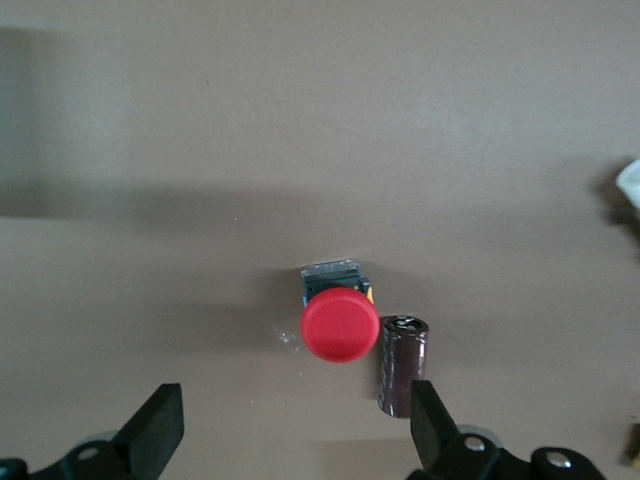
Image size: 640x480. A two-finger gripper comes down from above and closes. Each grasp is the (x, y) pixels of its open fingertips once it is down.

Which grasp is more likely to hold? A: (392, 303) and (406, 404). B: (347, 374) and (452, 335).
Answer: B

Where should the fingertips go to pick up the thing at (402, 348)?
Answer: [[364, 360], [434, 360]]

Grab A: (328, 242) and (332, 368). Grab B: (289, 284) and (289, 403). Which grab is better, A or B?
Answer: A

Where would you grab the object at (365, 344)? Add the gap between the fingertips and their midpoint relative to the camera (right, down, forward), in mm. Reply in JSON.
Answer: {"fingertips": [[283, 318], [389, 295]], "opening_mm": 60, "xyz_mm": [7, 35, 213]}

